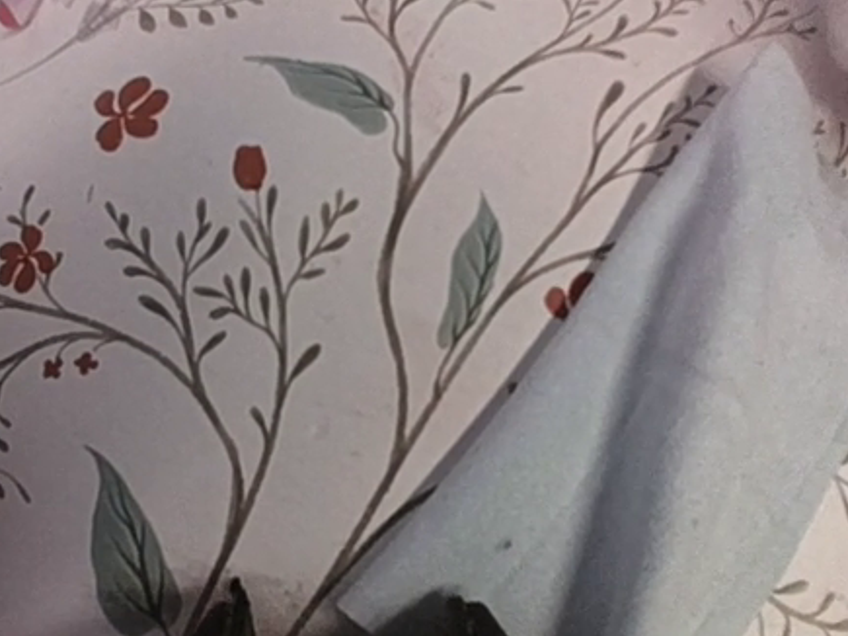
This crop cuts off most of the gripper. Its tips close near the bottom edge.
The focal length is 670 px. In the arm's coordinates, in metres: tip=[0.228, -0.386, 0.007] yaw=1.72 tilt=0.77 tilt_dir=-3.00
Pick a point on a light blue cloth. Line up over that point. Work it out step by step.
Light blue cloth: at (628, 510)
Where the gripper would land: (349, 629)
Error right in the image ≈ 0.047 m
Error up in the image ≈ 0.016 m
Image right, in the arm's axes = (cos(yaw), sin(yaw)) = (cos(1.72), sin(1.72)) = (-0.149, 0.989)
Image up, in the arm's axes = (-sin(yaw), cos(yaw)) = (-0.989, -0.149)
Move = error right × image right + error up × image up = 0.047 × (-0.149, 0.989) + 0.016 × (-0.989, -0.149) = (-0.023, 0.044) m
Goal = tip + move = (0.228, -0.386) + (-0.023, 0.044) = (0.205, -0.342) m
Distance to move = √((-0.023)² + 0.044²) = 0.050 m
Lined up before the move (within 0.02 m)? 0.050 ≥ 0.02, so no
